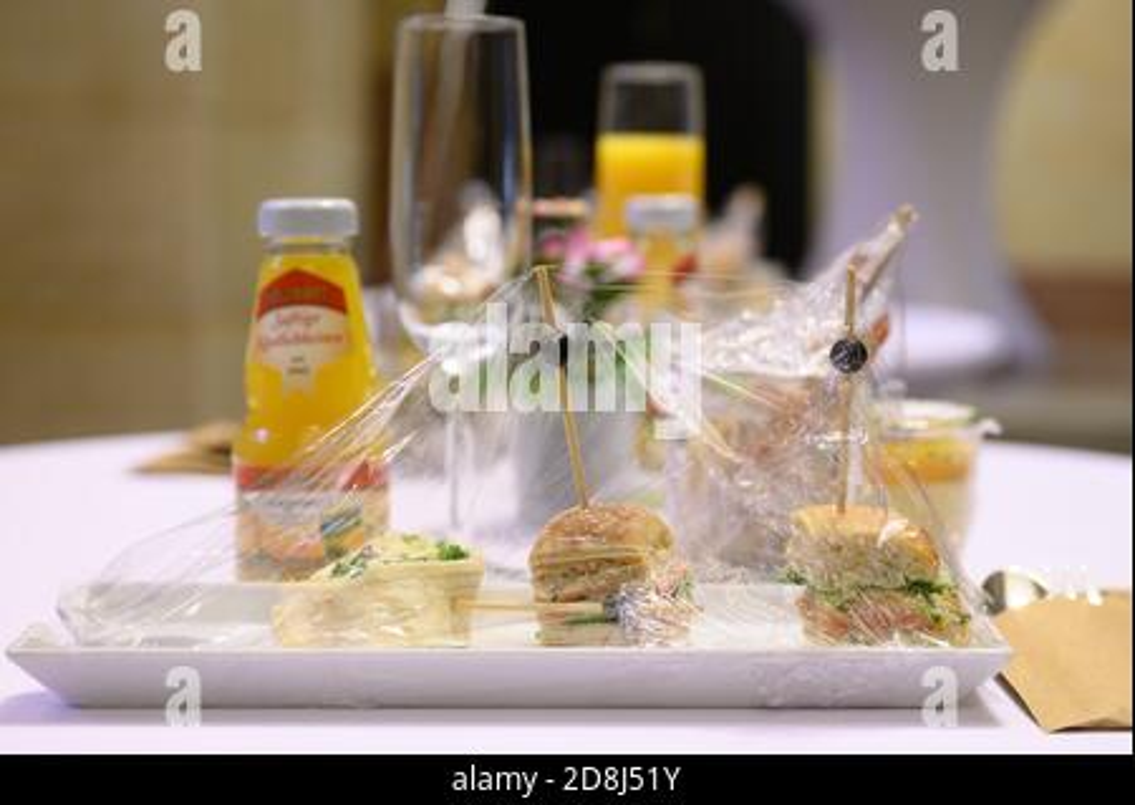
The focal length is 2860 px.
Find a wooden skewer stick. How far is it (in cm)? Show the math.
Location: (848, 382)
Endpoints: (841, 513), (856, 253)
Size in pixels = √((856 - 841)² + (513 - 253)²) = 260 px
Actual size ≈ 8.8 cm
Depth = focal length × actual size / size in pixels = 2860 × 8.8 / 260 = 96.8 cm
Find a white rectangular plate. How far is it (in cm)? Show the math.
Location: (508, 669)
Endpoints: (8, 654), (1000, 662)
Size in pixels = √((1000 - 8)² + (662 - 654)²) = 992 px
Actual size ≈ 31.3 cm
Depth = focal length × actual size / size in pixels = 2860 × 31.3 / 992 = 90.2 cm
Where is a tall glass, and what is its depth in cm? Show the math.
Location: (457, 188)
Endpoints: (452, 526), (462, 16)
Size in pixels = √((462 - 452)² + (526 - 16)²) = 510 px
Actual size ≈ 21.5 cm
Depth = focal length × actual size / size in pixels = 2860 × 21.5 / 510 = 120.6 cm
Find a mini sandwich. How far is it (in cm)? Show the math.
Location: (384, 596)
Endpoints: (273, 619), (483, 576)
Size in pixels = √((483 - 273)² + (619 - 576)²) = 214 px
Actual size ≈ 7.0 cm
Depth = focal length × actual size / size in pixels = 2860 × 7.0 / 214 = 93.6 cm
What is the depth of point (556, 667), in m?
0.900
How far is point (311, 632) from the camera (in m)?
0.924
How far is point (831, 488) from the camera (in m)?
0.965
